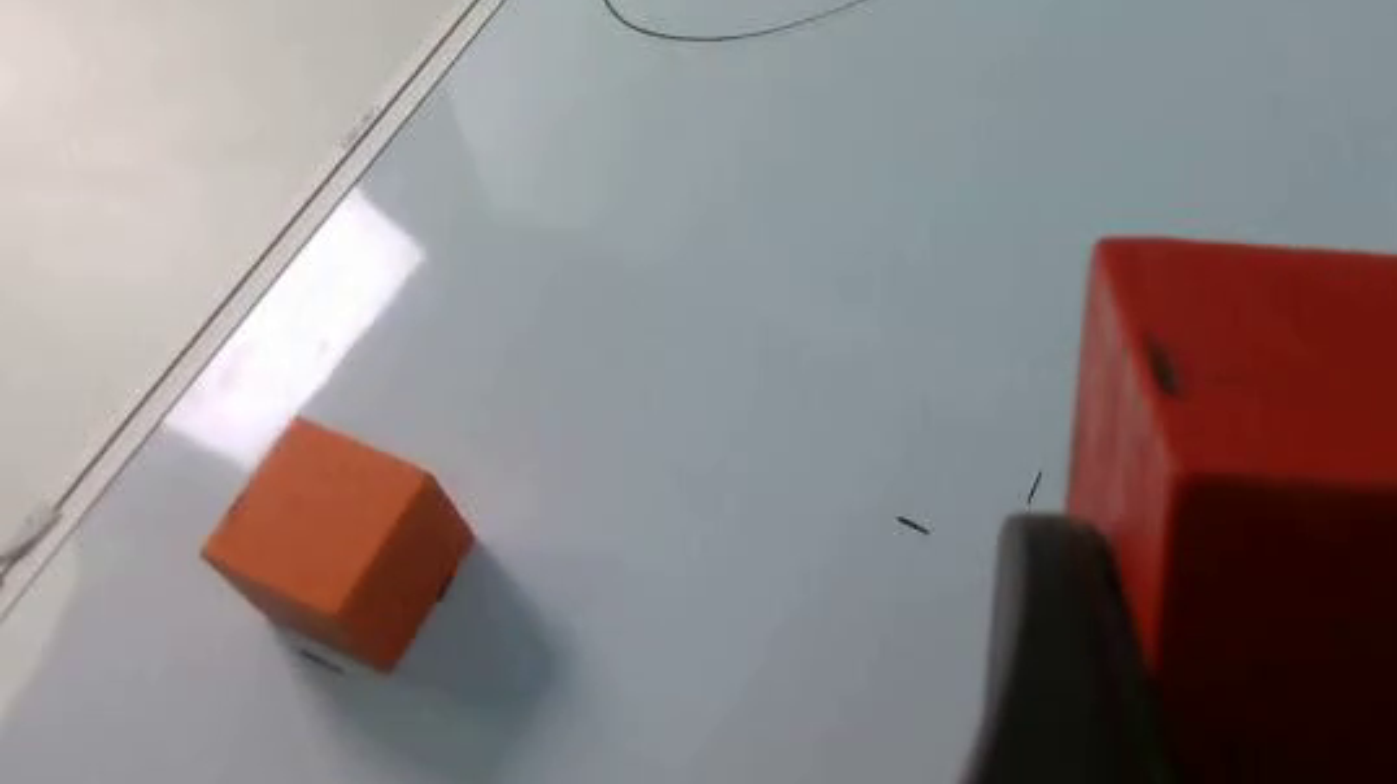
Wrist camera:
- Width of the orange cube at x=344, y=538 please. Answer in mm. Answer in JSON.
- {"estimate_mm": 67}
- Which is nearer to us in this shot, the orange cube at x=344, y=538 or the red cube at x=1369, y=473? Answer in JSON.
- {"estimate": "red cube"}
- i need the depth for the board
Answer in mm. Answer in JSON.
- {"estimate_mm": 566}
